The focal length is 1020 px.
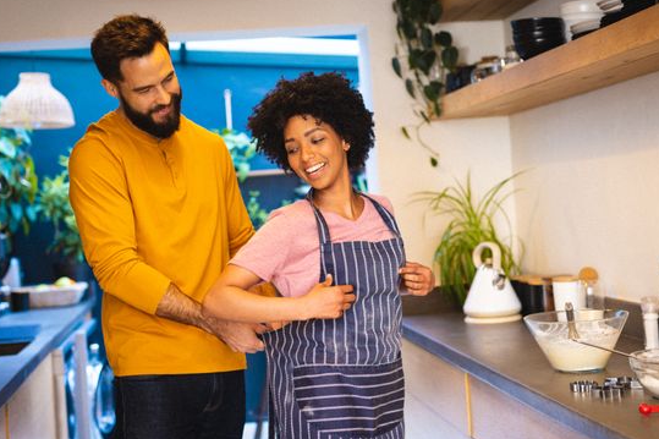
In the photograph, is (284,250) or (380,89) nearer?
(284,250)

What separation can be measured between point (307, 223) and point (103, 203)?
1.76 feet

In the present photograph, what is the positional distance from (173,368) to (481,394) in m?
0.84

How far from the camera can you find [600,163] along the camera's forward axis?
3.21 meters

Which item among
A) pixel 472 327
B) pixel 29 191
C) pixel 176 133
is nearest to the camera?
pixel 176 133

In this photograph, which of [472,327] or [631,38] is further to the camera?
[472,327]

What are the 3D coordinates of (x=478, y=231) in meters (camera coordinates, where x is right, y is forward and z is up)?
(0.55, 3.79, -0.05)

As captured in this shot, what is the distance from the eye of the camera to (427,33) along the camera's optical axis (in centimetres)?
379

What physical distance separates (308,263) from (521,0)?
1775 mm

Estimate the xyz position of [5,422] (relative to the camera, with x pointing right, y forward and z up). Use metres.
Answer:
(-0.93, 2.95, -0.58)

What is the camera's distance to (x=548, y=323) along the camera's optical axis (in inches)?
98.0

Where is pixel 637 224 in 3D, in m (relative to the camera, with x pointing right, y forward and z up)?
(0.91, 3.00, -0.01)

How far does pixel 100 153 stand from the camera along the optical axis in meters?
2.50

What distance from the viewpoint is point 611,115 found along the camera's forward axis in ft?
10.2

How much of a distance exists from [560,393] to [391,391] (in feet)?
1.19

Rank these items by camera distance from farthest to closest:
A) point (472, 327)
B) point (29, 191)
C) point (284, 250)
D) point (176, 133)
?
point (29, 191) → point (472, 327) → point (176, 133) → point (284, 250)

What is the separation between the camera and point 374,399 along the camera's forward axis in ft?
7.25

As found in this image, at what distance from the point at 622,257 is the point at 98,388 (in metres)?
3.42

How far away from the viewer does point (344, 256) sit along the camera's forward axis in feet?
7.33

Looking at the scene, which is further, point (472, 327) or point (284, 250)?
point (472, 327)

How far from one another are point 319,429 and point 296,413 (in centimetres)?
6

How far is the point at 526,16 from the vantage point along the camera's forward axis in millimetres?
3726

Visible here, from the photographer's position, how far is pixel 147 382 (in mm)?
2463
